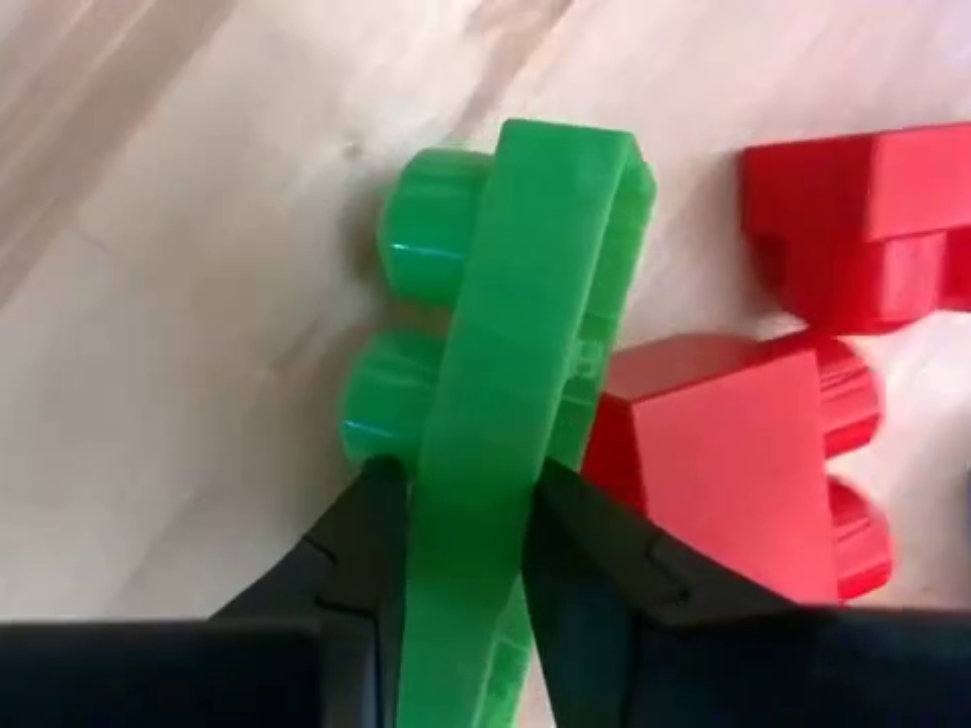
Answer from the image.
The along-axis distance from the fingertips to the red block at (885, 213) works out to 0.6 inches.
To point right at the red block at (885, 213), I need to shift 2.8 inches to the right and 1.6 inches up.
